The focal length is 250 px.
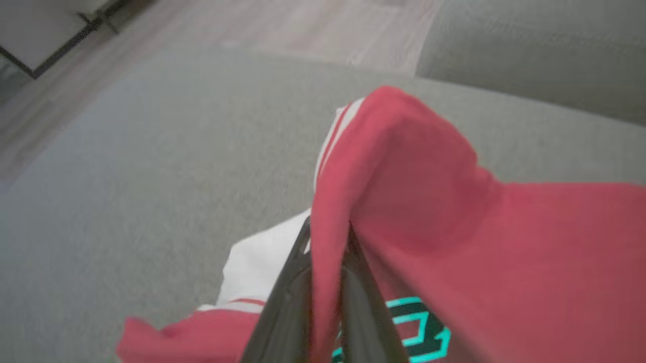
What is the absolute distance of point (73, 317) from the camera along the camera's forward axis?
17.4 centimetres

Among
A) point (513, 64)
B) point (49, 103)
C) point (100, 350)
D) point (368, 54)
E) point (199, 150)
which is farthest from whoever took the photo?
point (49, 103)

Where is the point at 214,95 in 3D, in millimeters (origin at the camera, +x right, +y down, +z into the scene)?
(-118, -116, 268)

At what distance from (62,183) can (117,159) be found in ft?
0.28

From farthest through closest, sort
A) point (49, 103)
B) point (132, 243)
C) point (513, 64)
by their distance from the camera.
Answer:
point (49, 103) > point (513, 64) > point (132, 243)

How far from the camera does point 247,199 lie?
7.00 inches

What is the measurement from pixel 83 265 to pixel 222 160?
0.14m

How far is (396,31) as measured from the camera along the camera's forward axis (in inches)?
32.77

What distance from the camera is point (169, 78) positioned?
325mm

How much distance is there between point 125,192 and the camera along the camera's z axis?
0.22 metres

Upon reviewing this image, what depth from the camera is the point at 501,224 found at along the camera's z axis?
5.12 inches

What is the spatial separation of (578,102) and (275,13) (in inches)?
48.90

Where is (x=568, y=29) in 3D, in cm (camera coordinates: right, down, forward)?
(25.5, -18.0, 24.2)

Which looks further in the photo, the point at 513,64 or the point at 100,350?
the point at 513,64

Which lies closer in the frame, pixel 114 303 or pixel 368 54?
pixel 114 303

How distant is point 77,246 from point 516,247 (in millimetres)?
325

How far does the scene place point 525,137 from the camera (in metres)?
0.15

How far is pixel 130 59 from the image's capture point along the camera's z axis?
4.351 feet

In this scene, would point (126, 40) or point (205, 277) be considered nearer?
point (205, 277)

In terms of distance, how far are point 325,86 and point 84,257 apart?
0.25m

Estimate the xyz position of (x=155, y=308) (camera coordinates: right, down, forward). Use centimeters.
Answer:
(-10.8, 6.9, 15.6)

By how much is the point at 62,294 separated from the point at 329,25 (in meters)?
1.10

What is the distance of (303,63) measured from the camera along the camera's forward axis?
10.31 inches
